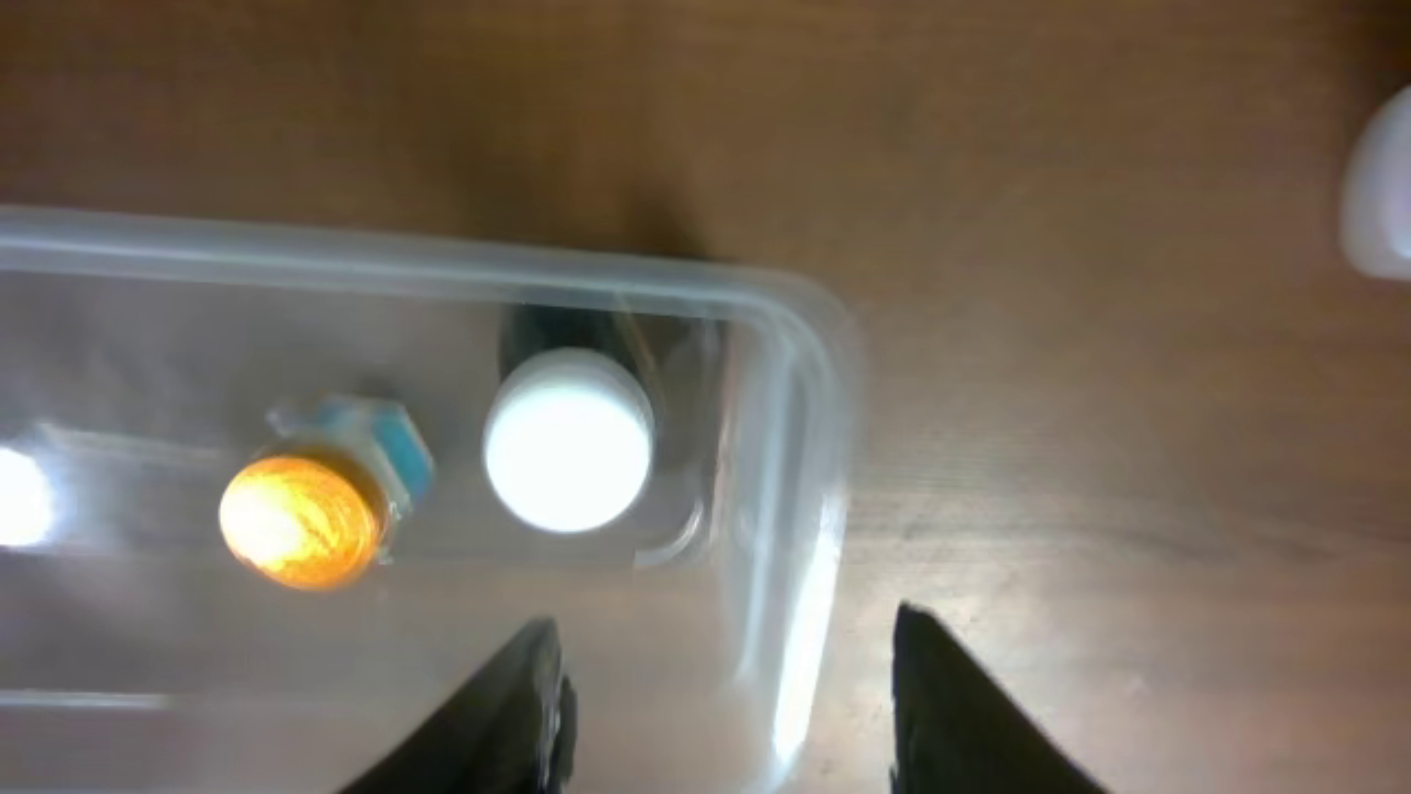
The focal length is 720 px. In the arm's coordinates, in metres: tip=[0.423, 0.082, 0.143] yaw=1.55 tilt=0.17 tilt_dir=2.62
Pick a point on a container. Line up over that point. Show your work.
Container: pixel (203, 680)
Spot straight below the gripper: (663, 372)
Error right in the picture: about -0.173 m
Error up in the picture: about -0.117 m
Picture right, in the arm's axes = (cos(yaw), sin(yaw)) = (cos(1.55), sin(1.55)) = (0.021, 1.000)
Picture up, in the arm's axes = (-sin(yaw), cos(yaw)) = (-1.000, 0.021)
Move = error right * picture right + error up * picture up = -0.173 * (0.021, 1.000) + (-0.117) * (-1.000, 0.021) = (0.113, -0.175) m
Target = tip + move = (0.423, 0.082) + (0.113, -0.175) = (0.536, -0.093) m
Length of the move = sqrt(0.113^2 + (-0.175)^2) = 0.208 m
Already lined up (within 0.02 m)? 0.208 >= 0.02, so no
